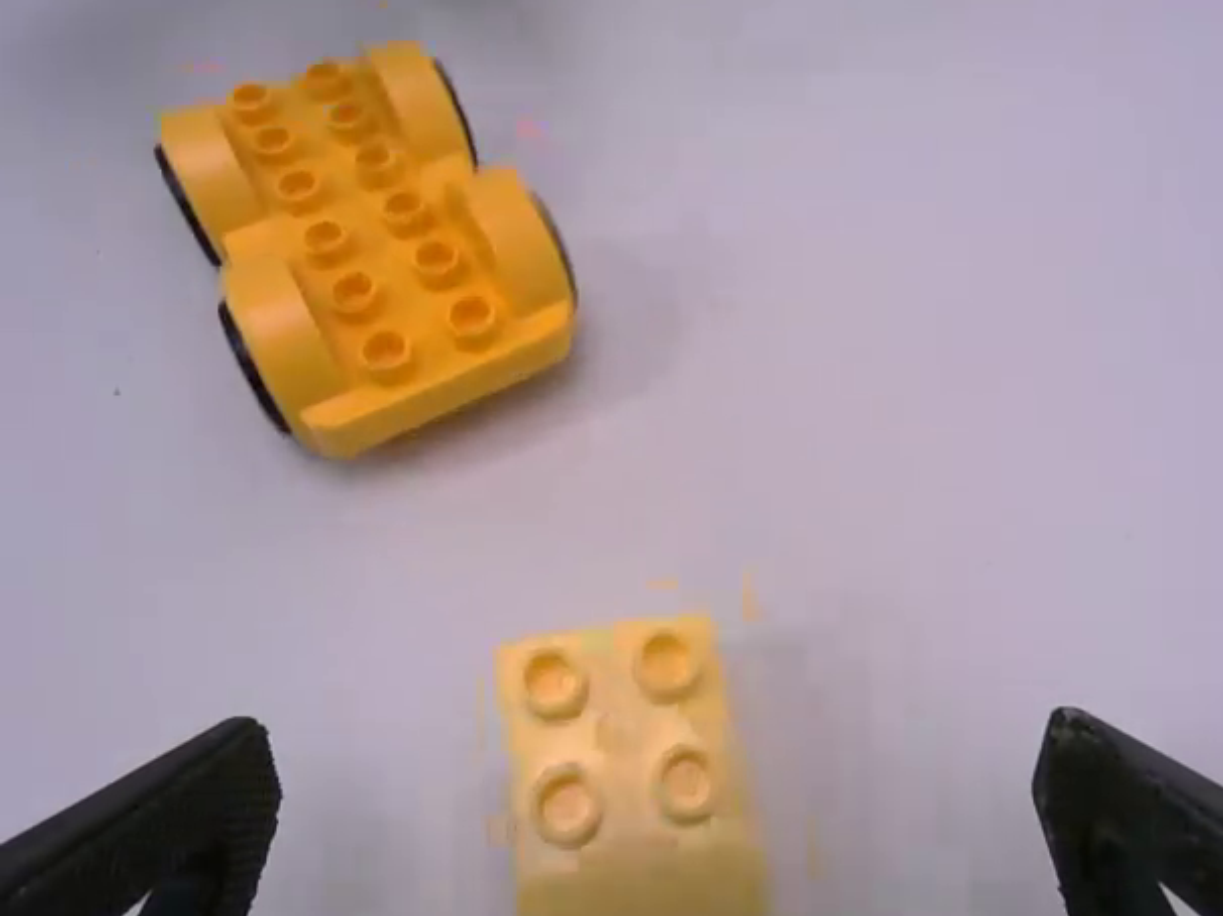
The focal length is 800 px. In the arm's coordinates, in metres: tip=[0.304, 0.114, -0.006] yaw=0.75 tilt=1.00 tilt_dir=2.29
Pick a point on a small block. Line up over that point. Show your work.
Small block: pixel (630, 886)
Spot straight below the gripper: (652, 770)
Gap right in the picture ≈ -0.002 m
Gap up in the picture ≈ -0.013 m
Picture right, in the arm's axes = (cos(yaw), sin(yaw)) = (cos(0.75), sin(0.75)) = (0.732, 0.682)
Picture up, in the arm's axes = (-sin(yaw), cos(yaw)) = (-0.682, 0.732)
Move = gap right * picture right + gap up * picture up = -0.002 * (0.732, 0.682) + (-0.013) * (-0.682, 0.732) = (0.007, -0.011) m
Target = tip + move = (0.304, 0.114) + (0.007, -0.011) = (0.311, 0.103) m
Length of the move = sqrt(0.007^2 + (-0.011)^2) = 0.013 m
Lined up before moving (within 0.02 m)? 0.013 < 0.02, so yes
